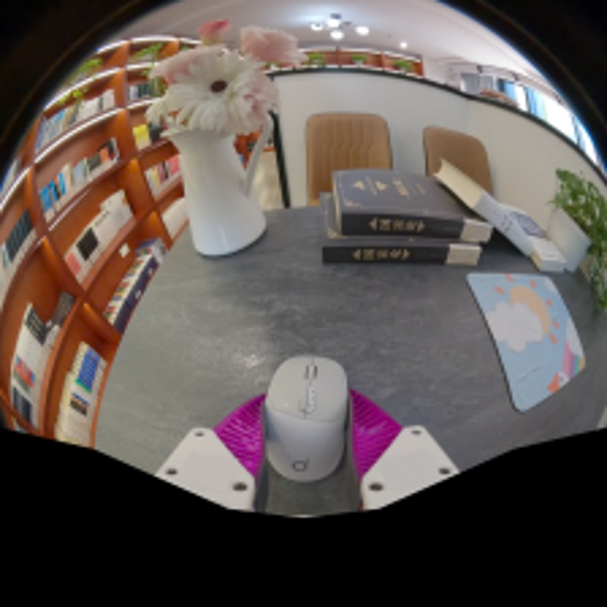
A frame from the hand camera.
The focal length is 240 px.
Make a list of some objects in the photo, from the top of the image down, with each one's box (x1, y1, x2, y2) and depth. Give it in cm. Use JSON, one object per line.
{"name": "brown leather chair", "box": [306, 114, 393, 206], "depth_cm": 91.8}
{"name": "white pitcher vase", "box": [165, 117, 271, 257], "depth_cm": 30.8}
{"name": "brown leather chair", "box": [423, 127, 493, 192], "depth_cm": 67.5}
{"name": "thick black book", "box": [333, 168, 493, 241], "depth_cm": 28.0}
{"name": "thick black book", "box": [320, 192, 482, 266], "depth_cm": 27.9}

